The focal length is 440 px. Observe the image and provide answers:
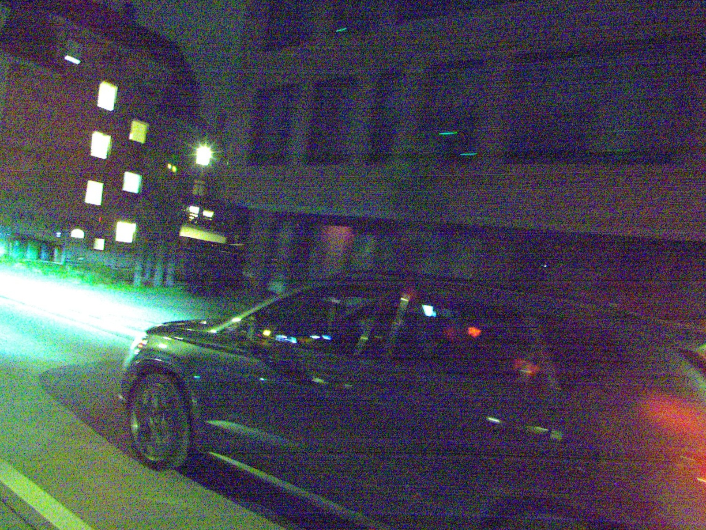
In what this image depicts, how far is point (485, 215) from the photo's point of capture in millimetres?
11960

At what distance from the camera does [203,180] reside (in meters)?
44.4

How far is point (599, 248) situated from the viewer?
12.4 meters

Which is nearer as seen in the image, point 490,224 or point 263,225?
point 490,224

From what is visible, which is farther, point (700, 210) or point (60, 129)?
point (60, 129)

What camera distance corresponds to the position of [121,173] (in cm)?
2650

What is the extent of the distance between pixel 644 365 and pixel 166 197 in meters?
15.6

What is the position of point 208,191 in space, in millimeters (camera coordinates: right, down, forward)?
(-14818, -7186, 44206)

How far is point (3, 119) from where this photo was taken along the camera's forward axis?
21.7 m

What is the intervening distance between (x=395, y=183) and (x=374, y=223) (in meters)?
5.38

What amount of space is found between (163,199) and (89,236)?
13.7 metres

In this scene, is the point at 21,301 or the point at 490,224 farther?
the point at 490,224

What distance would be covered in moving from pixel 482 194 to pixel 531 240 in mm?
2364

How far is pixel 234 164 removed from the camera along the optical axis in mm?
17109

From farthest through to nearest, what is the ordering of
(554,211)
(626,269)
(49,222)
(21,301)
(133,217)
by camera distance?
(133,217) → (49,222) → (626,269) → (554,211) → (21,301)

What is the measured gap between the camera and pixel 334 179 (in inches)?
573

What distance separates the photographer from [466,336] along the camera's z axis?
3.10 metres

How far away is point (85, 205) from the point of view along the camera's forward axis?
82.4ft

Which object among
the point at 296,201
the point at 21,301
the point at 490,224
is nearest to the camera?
the point at 21,301

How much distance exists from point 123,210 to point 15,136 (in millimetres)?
6482

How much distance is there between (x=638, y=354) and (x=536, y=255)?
11.7 meters

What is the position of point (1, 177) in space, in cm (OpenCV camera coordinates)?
(-1821, -435, 2190)

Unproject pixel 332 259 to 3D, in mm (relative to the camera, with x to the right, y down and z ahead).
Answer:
(-811, -215, 17022)
